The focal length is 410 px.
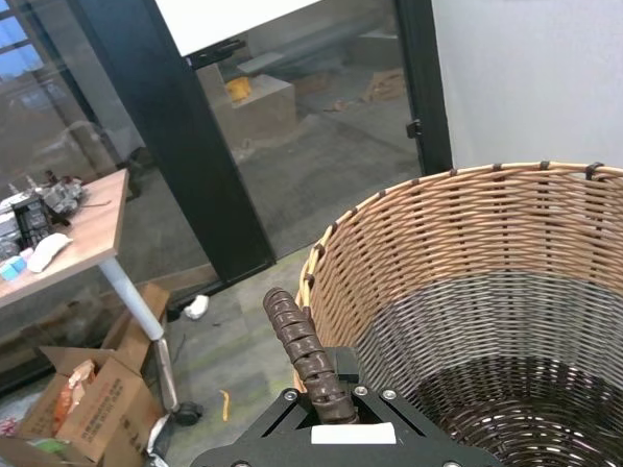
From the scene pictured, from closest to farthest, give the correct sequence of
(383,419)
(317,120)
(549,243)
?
(383,419) → (549,243) → (317,120)

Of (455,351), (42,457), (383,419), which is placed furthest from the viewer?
(42,457)

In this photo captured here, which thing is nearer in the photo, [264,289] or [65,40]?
[65,40]

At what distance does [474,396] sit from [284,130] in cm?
157.6

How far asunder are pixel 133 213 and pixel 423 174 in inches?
55.38

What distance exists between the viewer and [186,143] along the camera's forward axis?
162.1cm

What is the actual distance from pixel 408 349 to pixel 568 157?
1429mm

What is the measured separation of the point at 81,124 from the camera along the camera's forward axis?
1486mm

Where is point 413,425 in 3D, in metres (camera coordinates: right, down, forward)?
(0.024, 0.044, 0.094)

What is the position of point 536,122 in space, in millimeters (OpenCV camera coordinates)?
(831, -409, 1502)

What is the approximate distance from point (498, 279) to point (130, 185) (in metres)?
1.601

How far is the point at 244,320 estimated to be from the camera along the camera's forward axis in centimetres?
175.0

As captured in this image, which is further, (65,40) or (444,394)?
(65,40)

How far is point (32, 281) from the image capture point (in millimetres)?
986

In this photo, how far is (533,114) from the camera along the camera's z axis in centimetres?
150.0

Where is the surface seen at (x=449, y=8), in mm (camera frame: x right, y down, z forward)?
(559, -913, 1653)

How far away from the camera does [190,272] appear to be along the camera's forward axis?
1884 millimetres

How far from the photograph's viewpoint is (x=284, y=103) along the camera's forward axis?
173.3 centimetres

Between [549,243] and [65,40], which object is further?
[65,40]

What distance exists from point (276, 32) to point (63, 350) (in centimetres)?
137.5

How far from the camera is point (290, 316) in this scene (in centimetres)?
11.6

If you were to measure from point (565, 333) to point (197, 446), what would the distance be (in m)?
1.325

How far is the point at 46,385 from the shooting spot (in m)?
1.784
